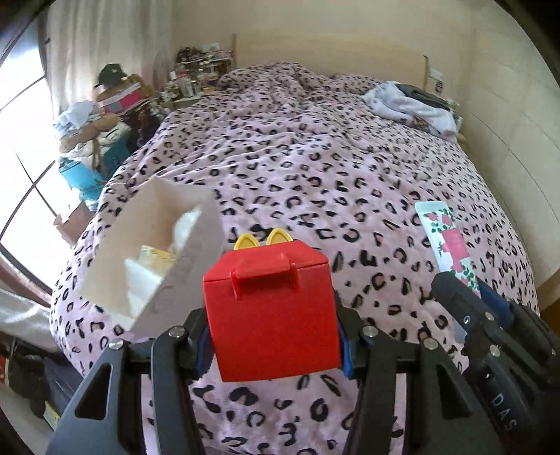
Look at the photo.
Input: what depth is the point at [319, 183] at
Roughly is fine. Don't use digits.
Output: Five hundred seven millimetres.
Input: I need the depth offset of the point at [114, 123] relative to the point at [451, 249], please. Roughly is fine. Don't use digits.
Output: Six hundred sixty-eight millimetres.
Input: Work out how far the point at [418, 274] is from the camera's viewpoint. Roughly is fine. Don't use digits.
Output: Three hundred fifty millimetres.
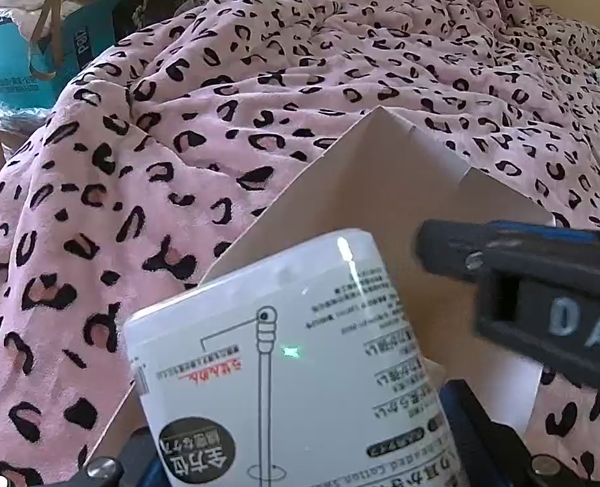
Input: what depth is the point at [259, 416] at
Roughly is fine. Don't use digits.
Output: Sixty-seven millimetres.
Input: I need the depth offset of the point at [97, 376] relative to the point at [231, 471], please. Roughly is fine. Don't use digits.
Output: One hundred eighty-three millimetres.
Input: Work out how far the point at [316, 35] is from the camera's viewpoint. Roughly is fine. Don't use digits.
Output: Six hundred forty millimetres.
